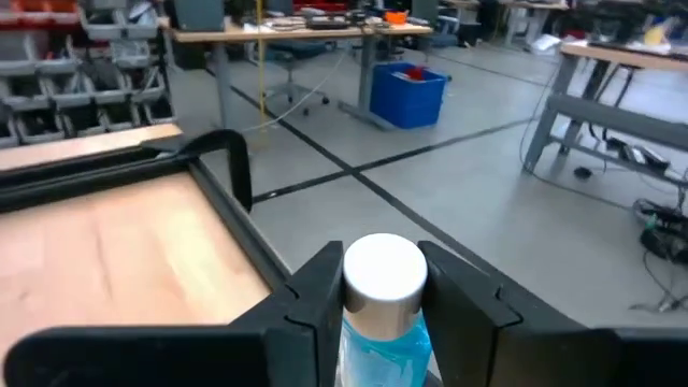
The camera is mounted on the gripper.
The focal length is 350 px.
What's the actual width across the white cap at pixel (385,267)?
approximately 1.9 centimetres
